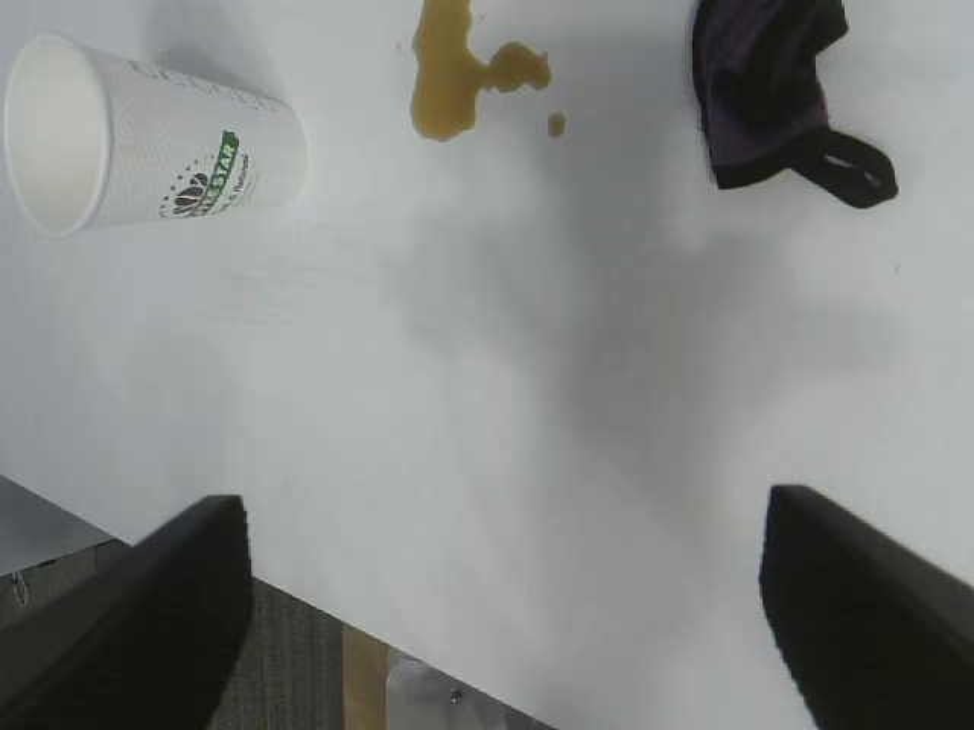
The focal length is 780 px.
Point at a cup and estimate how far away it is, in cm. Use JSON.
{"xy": [116, 140], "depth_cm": 30.7}
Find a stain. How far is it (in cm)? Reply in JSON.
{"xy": [451, 79], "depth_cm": 34.9}
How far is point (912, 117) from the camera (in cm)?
25.0
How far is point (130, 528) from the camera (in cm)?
53.4
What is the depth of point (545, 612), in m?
0.349
